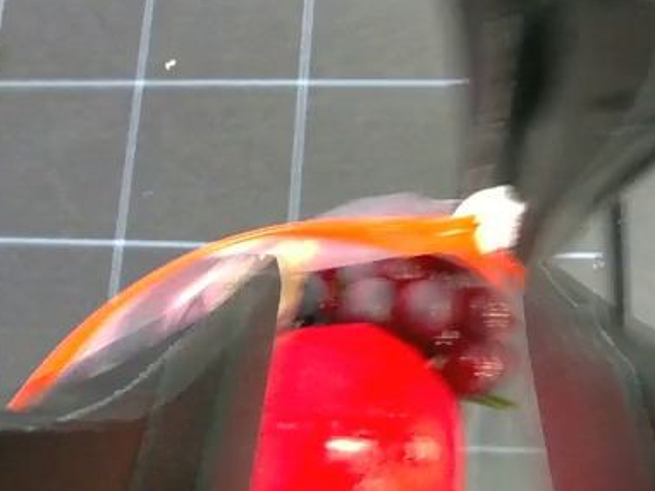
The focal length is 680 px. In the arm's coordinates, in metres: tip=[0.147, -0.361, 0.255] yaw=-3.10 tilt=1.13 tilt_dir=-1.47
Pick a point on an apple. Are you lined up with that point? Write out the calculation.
Apple: pixel (355, 460)
Going straight down, the gripper lands at: (424, 294)
Offset right in the image ≈ -0.017 m
Offset up in the image ≈ -0.044 m
Image right, in the arm's axes = (cos(yaw), sin(yaw)) = (cos(-3.10), sin(-3.10)) = (-0.999, -0.042)
Image up, in the arm's axes = (-sin(yaw), cos(yaw)) = (0.042, -0.999)
Move = offset right * image right + offset up * image up = -0.017 * (-0.999, -0.042) + (-0.044) * (0.042, -0.999) = (0.015, 0.045) m
New position = tip + move = (0.147, -0.361) + (0.015, 0.045) = (0.162, -0.316) m
Distance to move = sqrt(0.015^2 + 0.045^2) = 0.047 m
Lined up (within 0.02 m)? 0.047 >= 0.02, so no
